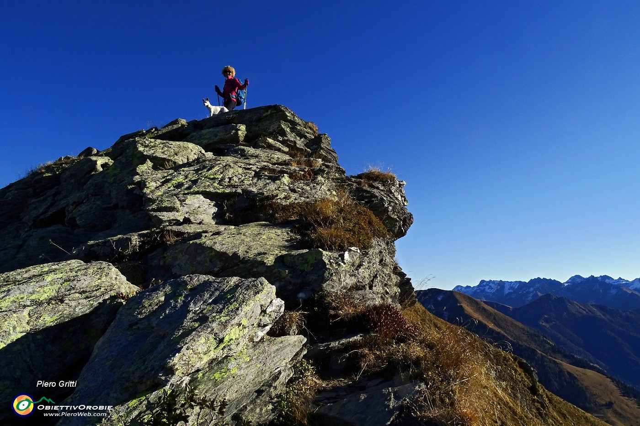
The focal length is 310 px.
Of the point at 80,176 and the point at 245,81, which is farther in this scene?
the point at 245,81

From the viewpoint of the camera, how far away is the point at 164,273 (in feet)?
31.0

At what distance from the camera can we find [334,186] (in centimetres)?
1470

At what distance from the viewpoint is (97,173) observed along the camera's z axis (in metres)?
16.8

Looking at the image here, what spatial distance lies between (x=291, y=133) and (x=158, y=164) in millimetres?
9222

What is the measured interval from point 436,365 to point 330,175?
35.6 ft

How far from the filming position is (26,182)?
19.9 meters

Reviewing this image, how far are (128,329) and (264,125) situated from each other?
17.9 meters

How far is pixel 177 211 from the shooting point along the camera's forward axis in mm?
11914

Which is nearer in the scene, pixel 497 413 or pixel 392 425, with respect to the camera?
pixel 392 425

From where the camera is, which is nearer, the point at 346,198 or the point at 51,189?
the point at 346,198

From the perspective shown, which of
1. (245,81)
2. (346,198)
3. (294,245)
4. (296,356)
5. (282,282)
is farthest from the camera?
(245,81)

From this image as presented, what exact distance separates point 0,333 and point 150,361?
11.5 feet

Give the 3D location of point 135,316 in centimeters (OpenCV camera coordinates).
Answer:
(-367, 206, 618)

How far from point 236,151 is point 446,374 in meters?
15.4

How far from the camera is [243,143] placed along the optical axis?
20047 millimetres

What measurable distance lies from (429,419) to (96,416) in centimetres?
527

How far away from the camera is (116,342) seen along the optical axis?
5.75m

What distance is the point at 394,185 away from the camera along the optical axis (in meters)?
16.7

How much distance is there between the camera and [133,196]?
13906 millimetres

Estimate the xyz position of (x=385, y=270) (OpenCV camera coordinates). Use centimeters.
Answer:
(235, 209, 1123)

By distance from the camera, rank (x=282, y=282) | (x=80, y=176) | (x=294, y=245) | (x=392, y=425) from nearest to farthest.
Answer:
(x=392, y=425), (x=282, y=282), (x=294, y=245), (x=80, y=176)

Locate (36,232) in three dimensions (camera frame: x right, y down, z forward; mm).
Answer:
(-12277, 832, 13508)
